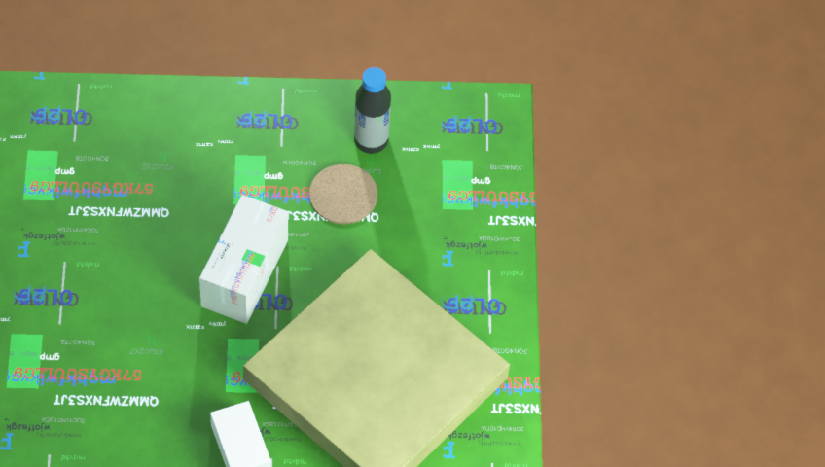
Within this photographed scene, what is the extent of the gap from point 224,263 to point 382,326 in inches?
8.45

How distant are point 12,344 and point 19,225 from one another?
6.88 inches

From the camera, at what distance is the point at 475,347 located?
10.604 feet

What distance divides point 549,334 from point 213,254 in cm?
112.0

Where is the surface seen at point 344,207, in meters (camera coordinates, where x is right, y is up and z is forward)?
(-0.088, 0.034, 3.370)

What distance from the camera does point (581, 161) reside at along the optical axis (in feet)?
14.497

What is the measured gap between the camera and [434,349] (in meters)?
3.228

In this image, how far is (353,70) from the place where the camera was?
4493 mm

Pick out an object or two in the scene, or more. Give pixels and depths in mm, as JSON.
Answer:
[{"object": "coaster", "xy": [343, 194], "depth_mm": 3380}]

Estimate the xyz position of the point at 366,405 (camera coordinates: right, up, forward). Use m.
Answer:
(-0.057, -0.212, 3.186)

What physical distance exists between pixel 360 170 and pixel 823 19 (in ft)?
4.800

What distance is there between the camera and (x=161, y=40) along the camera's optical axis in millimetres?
4508

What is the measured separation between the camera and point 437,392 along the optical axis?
319.9cm

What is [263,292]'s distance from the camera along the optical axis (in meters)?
3.307

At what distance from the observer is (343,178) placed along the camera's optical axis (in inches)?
133.55

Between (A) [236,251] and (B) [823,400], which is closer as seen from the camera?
(A) [236,251]

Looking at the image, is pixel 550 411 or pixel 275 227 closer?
pixel 275 227

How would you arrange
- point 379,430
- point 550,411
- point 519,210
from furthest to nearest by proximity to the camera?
point 550,411 > point 519,210 > point 379,430
